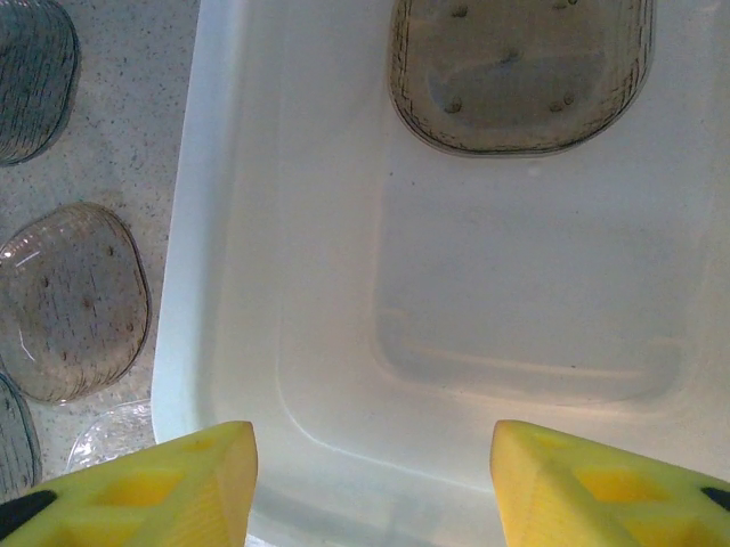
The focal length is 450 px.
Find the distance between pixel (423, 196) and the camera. roughly 29.1 cm
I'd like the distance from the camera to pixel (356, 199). roughly 30.4 cm
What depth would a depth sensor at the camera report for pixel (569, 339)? roughly 26.5 cm
